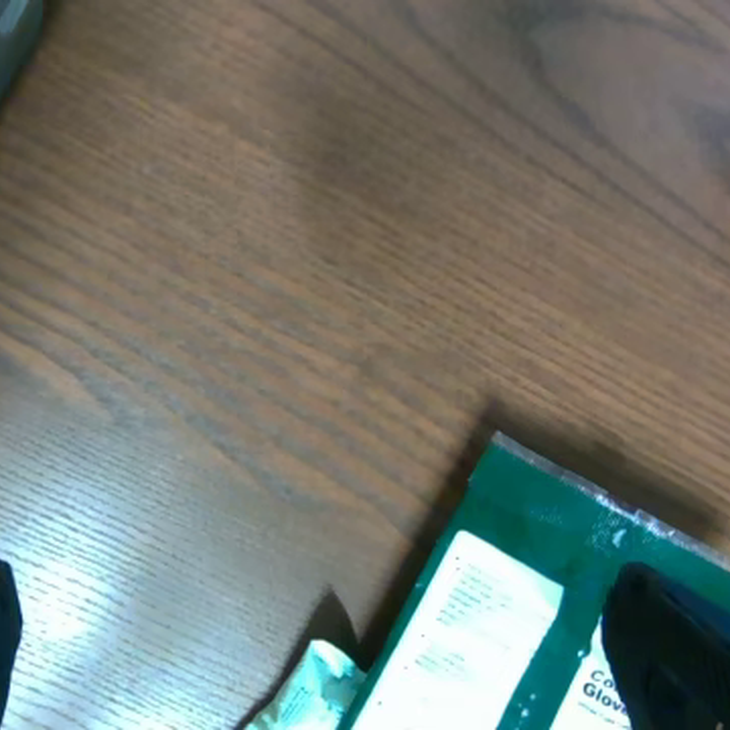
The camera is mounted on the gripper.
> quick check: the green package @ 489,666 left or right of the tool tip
right
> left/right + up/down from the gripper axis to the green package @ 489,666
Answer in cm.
7.7 centimeters to the right; 16.4 centimeters down
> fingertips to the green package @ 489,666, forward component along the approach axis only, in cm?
12.2 centimeters
